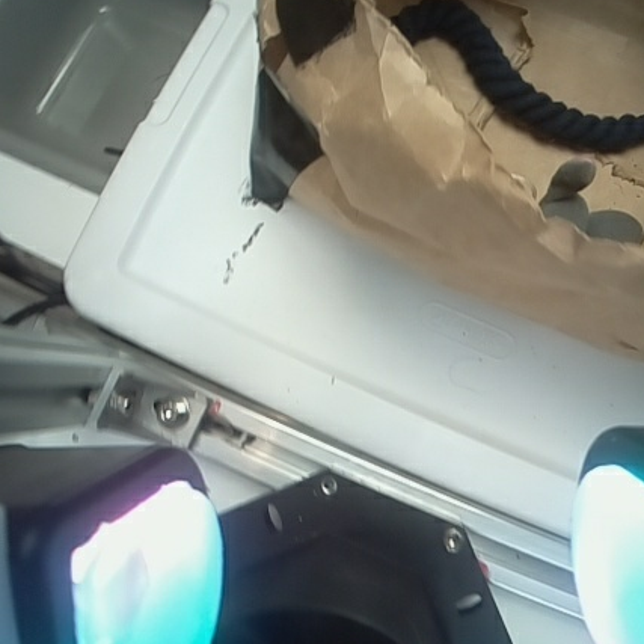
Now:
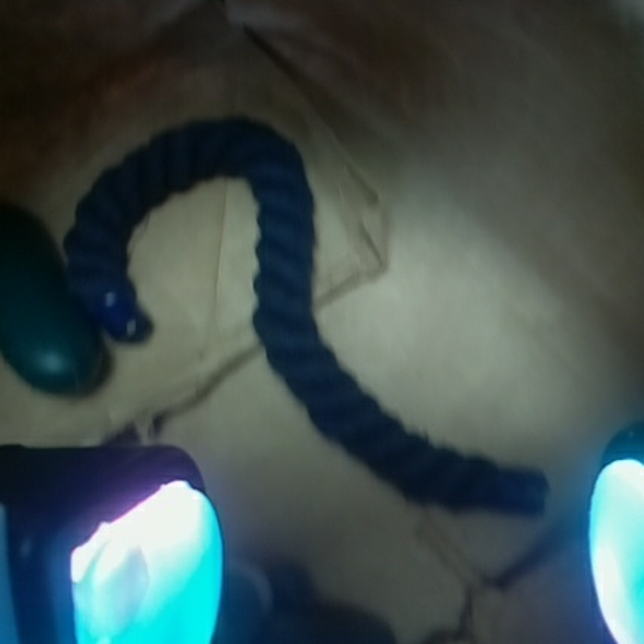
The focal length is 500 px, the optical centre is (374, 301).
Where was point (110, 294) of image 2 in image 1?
hidden
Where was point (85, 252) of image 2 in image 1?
hidden
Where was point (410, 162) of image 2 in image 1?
out of view
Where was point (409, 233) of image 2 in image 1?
[535, 32]
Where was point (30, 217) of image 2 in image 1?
hidden
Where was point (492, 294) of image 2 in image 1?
[591, 46]
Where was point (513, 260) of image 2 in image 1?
[594, 24]
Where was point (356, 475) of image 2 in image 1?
[568, 158]
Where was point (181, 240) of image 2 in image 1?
hidden
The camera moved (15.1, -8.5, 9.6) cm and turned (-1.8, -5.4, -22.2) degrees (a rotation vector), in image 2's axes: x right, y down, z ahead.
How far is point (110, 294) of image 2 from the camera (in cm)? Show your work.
Same point in image 1: hidden, so can't triangulate
Estimated depth: about 14.6 cm
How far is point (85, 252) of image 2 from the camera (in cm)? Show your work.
Same point in image 1: hidden, so can't triangulate
Estimated depth: about 14.7 cm
